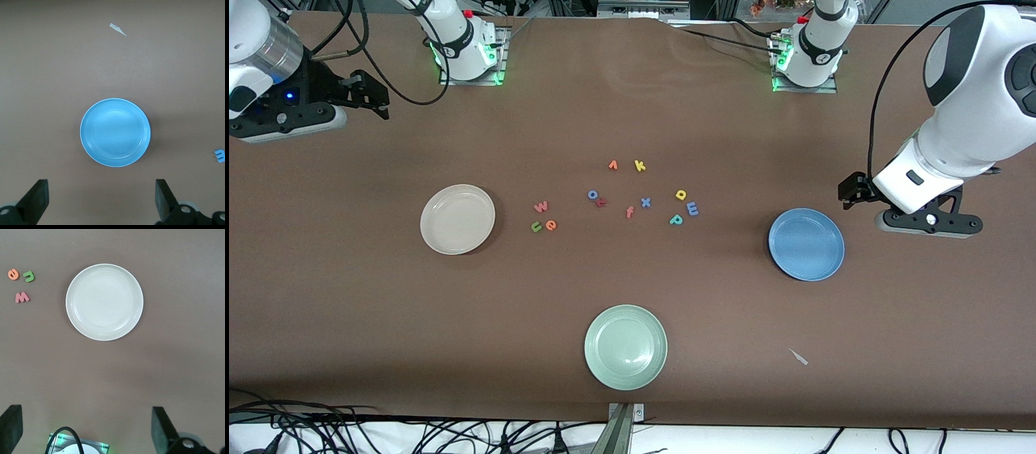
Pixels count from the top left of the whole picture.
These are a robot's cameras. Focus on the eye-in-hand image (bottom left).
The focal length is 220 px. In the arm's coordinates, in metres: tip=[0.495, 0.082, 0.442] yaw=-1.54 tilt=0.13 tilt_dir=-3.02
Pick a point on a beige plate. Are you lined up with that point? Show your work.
Beige plate: at (104, 302)
Spot straight below the gripper: (95, 313)
Offset right in the image ≈ 0.025 m
Offset up in the image ≈ 0.029 m
Image right, in the arm's axes = (cos(yaw), sin(yaw)) = (cos(-1.54), sin(-1.54)) = (0.031, -1.000)
Image up, in the arm's axes = (-sin(yaw), cos(yaw)) = (1.000, 0.031)
Move = offset right × image right + offset up × image up = 0.025 × (0.031, -1.000) + 0.029 × (1.000, 0.031) = (0.030, -0.024) m
Goal = tip + move = (0.495, 0.082) + (0.030, -0.024) = (0.525, 0.058) m
Length of the move = √(0.030² + (-0.024)²) = 0.038 m
Lined up (within 0.02 m)? 0.038 ≥ 0.02, so no
